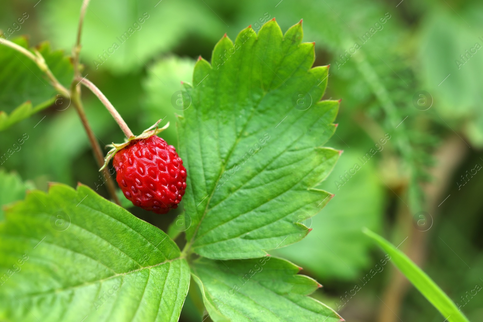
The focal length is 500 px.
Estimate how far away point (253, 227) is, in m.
0.088
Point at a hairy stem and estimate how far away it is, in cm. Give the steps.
Position in the image: (94, 145)
Edge pixels: (73, 87), (119, 205)
Apparent size = √((119 − 73)² + (205 − 87)²) = 127 px
True size ≈ 2.4 cm
Depth = focal length × true size ÷ apparent size = 500 × 2.4 ÷ 127 = 9.4 cm
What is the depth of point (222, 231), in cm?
8.9
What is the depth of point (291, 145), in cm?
9.1
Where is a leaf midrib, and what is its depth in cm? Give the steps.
Position in the image: (238, 139)
Edge pixels: (185, 248), (292, 38)
Apparent size = √((292 − 185)² + (248 − 38)²) = 236 px
True size ≈ 4.3 cm
Depth = focal length × true size ÷ apparent size = 500 × 4.3 ÷ 236 = 9.1 cm
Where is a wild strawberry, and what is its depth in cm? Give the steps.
Position in the image: (151, 174)
Edge pixels: (129, 144), (175, 207)
Apparent size = √((175 − 129)² + (207 − 144)²) = 78 px
True size ≈ 1.3 cm
Depth = focal length × true size ÷ apparent size = 500 × 1.3 ÷ 78 = 8.3 cm
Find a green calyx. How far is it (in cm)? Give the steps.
Position in the image: (131, 139)
Edge pixels: (99, 169), (168, 121)
Apparent size = √((168 − 99)² + (169 − 121)²) = 84 px
True size ≈ 1.4 cm
Depth = focal length × true size ÷ apparent size = 500 × 1.4 ÷ 84 = 8.3 cm
